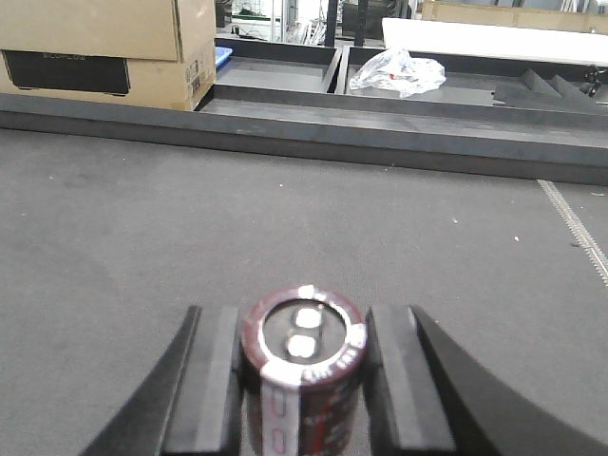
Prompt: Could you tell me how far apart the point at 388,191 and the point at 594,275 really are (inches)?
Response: That's roughly 13.2 in.

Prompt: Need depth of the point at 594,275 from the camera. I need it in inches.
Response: About 26.5 in from the camera.

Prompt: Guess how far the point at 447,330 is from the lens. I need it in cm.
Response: 57.2 cm, roughly.

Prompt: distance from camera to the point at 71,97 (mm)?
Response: 949 mm, roughly.

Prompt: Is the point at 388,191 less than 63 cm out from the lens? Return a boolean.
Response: false

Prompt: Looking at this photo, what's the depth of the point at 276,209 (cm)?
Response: Around 77.7 cm.

